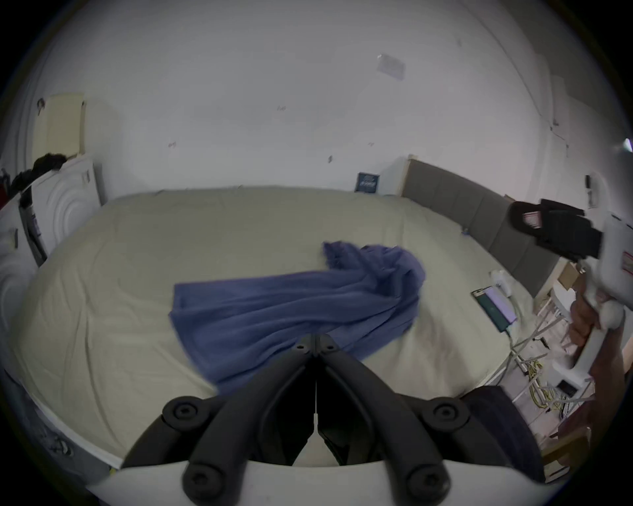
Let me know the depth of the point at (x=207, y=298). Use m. 0.305 metres from the camera.
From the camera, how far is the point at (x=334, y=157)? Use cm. The depth is 110.5 centimetres.
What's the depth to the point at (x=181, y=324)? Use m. I'd estimate 0.244 metres.
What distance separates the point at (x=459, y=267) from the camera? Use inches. 21.5 inches, roughly.
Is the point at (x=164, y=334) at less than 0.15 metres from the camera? No
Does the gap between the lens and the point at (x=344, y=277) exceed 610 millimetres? No
